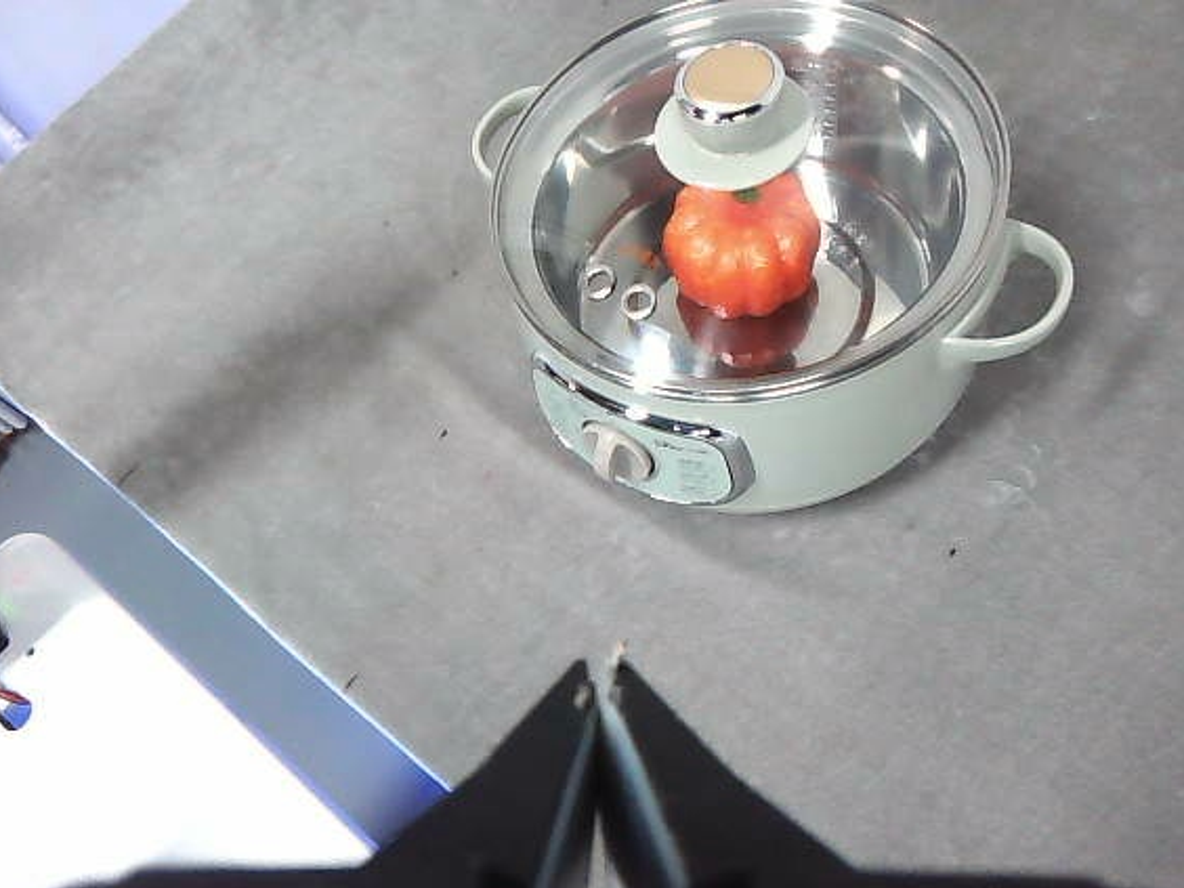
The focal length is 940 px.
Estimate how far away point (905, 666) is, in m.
0.472
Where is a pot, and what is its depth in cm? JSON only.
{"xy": [836, 450], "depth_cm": 44.3}
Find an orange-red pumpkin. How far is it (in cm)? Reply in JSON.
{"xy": [742, 246], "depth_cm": 46.6}
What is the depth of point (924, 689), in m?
0.465
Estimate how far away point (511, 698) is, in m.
0.503
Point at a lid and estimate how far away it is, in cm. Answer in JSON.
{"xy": [735, 108], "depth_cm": 39.1}
